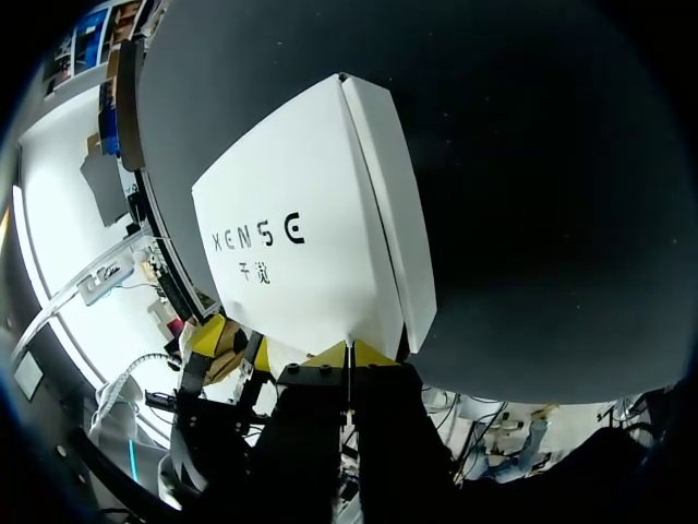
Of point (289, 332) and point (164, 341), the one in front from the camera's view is point (289, 332).
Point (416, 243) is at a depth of 9.7cm.
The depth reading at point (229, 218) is 12.6cm.
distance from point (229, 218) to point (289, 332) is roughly 7.9cm
